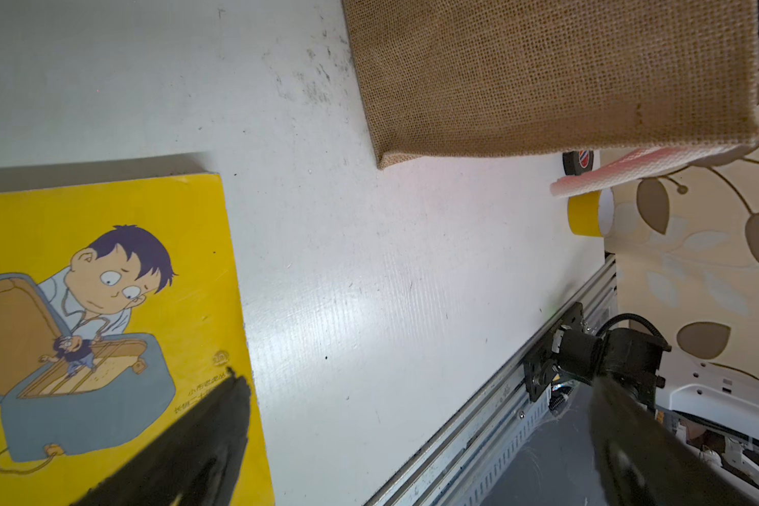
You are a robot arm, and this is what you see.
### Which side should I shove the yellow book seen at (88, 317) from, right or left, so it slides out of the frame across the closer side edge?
right

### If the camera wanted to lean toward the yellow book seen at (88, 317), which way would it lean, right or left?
left

